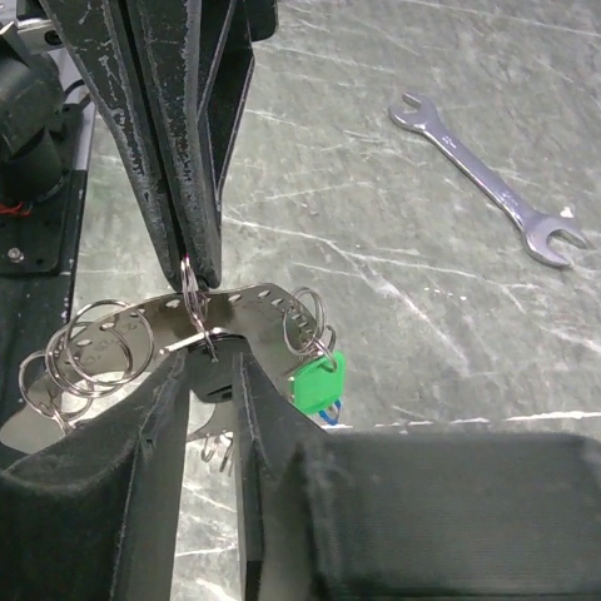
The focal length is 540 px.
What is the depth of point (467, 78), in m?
0.56
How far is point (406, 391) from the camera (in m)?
0.41
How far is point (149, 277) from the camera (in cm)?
46.3
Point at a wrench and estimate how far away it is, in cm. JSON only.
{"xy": [537, 226], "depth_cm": 46.4}
